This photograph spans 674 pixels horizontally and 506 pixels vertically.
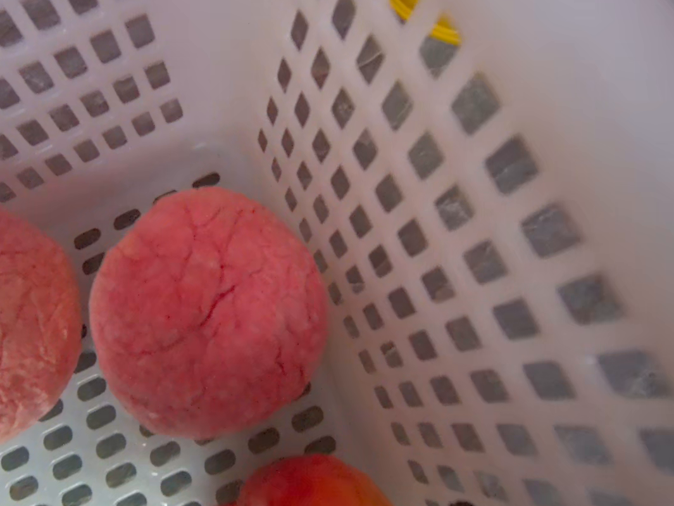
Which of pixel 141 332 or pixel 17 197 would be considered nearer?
pixel 141 332

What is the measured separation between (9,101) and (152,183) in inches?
2.04

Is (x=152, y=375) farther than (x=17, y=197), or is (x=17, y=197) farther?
(x=17, y=197)

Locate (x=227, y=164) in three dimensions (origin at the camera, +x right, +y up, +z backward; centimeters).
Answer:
(-4.0, 3.0, -15.1)

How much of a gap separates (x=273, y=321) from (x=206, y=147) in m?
0.077

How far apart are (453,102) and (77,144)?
4.50 inches

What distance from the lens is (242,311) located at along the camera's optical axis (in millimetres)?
95

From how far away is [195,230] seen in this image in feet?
0.320

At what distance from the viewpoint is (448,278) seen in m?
0.089

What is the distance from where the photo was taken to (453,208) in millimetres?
82

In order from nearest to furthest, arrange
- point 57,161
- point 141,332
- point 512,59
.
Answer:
point 512,59
point 141,332
point 57,161

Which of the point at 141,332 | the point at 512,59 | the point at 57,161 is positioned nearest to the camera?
the point at 512,59

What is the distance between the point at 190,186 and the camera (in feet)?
0.502

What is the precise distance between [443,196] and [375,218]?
0.022 meters

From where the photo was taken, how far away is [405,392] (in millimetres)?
117

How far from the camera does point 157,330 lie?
0.288 ft

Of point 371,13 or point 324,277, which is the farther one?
point 324,277

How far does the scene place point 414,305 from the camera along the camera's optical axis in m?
0.102

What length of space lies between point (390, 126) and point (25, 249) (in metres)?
0.098

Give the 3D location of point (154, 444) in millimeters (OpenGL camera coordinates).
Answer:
(-61, -60, -129)

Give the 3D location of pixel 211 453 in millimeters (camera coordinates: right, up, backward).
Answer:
(-42, -62, -132)

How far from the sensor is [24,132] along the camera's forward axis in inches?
4.48

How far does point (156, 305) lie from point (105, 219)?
7.6 cm
